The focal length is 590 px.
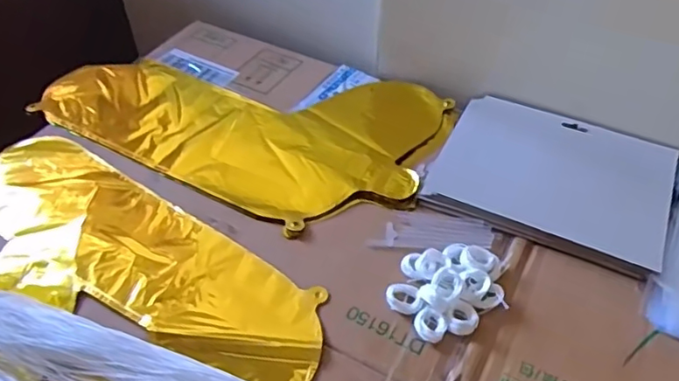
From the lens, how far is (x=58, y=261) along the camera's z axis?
0.499 m

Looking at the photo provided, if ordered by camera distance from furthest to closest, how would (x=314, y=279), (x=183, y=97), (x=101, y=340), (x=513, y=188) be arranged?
(x=183, y=97), (x=513, y=188), (x=314, y=279), (x=101, y=340)

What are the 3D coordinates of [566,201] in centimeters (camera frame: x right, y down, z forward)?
(20.9, 1.0, 54.2)

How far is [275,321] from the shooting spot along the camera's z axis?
1.504 feet

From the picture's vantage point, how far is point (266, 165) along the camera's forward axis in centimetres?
57.4

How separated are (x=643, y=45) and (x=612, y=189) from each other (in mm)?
205

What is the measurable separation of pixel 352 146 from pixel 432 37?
16.2 cm

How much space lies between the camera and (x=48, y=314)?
0.455 metres

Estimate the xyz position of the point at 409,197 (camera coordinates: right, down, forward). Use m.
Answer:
(0.065, 0.006, 0.547)

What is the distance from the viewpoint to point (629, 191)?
21.54 inches

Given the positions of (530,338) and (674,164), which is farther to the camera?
(674,164)

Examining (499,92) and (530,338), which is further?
(499,92)

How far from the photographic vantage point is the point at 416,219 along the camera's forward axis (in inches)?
20.88

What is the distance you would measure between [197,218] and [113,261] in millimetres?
80

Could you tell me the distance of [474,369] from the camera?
0.432m

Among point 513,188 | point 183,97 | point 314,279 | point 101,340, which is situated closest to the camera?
point 101,340

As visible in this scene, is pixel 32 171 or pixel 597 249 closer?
pixel 597 249

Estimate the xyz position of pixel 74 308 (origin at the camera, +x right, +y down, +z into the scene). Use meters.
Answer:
(-0.212, 0.094, 0.472)

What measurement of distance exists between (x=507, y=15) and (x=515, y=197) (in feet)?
0.728

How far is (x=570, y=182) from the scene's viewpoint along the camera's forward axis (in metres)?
0.559

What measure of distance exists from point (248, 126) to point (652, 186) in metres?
0.398

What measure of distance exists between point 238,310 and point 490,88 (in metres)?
0.391

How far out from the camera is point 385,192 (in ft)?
1.808
